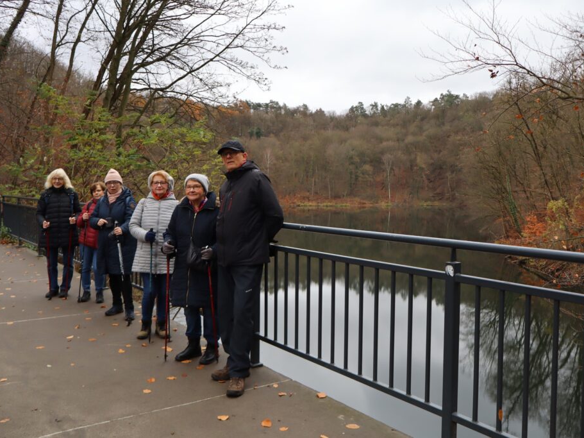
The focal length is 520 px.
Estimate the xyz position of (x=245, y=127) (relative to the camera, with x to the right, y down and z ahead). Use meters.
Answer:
(-2.13, -4.14, 23.77)

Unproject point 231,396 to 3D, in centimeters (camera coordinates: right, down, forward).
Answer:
(-43, 125, 367)

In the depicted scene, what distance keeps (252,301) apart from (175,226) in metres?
1.13

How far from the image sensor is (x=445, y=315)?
295 cm

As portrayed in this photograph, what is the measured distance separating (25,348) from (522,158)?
25151 millimetres

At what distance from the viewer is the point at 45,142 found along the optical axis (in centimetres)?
1357

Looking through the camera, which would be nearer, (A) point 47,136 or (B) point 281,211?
(B) point 281,211

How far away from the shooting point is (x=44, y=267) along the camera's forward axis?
32.2 ft

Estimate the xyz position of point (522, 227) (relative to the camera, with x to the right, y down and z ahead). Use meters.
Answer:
(11.83, 0.46, 26.53)

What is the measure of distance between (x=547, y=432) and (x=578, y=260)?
1112 cm

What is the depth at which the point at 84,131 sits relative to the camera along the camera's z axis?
11773 mm

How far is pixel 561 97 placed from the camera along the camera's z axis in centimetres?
1053

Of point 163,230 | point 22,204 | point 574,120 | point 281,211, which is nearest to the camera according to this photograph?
point 281,211

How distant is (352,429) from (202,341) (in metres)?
2.40

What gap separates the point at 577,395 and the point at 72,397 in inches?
433

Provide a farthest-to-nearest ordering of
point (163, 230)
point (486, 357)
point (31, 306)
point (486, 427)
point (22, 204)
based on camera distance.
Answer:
1. point (486, 357)
2. point (22, 204)
3. point (31, 306)
4. point (163, 230)
5. point (486, 427)

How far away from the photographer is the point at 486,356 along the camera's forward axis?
15.0 meters

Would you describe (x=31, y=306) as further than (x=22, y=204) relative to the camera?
No

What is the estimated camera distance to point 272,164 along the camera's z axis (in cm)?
7120

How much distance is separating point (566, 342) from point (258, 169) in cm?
1177

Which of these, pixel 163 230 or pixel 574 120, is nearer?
pixel 163 230

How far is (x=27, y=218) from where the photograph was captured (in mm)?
11913

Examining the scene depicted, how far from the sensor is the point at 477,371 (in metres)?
2.73
